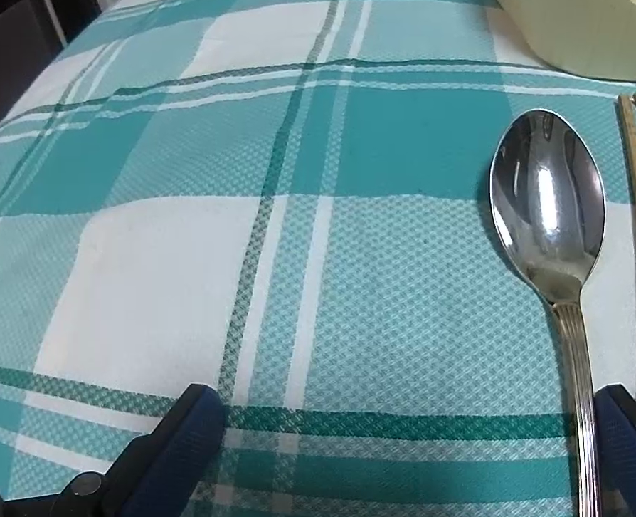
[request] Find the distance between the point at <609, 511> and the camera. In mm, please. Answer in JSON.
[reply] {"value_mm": 78}
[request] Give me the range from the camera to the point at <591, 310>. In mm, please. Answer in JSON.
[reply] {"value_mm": 111}
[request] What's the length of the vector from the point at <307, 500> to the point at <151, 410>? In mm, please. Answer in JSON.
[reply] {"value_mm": 53}
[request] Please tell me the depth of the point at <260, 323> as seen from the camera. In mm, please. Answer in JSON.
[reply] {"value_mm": 129}
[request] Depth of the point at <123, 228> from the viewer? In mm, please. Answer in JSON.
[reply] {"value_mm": 165}
